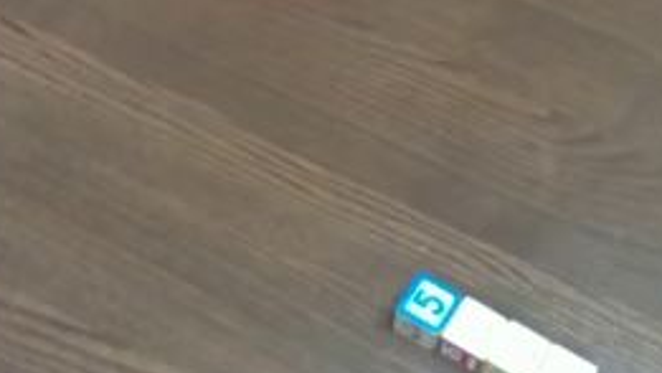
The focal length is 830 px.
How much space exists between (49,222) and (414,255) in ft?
0.73

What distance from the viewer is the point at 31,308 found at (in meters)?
0.52

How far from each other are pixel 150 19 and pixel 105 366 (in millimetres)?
253

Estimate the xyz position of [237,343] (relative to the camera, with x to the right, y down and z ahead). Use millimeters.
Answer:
(-54, 94, 502)

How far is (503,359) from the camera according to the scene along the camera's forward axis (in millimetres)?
461

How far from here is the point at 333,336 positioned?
1.652 feet

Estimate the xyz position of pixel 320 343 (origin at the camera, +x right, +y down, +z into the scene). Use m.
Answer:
(-0.005, 0.095, 0.502)

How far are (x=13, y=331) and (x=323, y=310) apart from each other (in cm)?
17.5

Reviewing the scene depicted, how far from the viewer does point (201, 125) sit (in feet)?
1.90

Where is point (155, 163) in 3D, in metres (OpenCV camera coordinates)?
(-0.108, -0.013, 0.566)

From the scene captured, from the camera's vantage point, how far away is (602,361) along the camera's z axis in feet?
1.61

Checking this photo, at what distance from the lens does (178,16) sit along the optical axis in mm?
626

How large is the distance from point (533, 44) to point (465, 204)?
15.1cm

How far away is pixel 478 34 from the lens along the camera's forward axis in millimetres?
622

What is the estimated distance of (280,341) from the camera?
0.50 meters

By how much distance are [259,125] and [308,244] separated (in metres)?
0.10

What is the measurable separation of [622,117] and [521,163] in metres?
0.09

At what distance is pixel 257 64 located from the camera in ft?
1.98
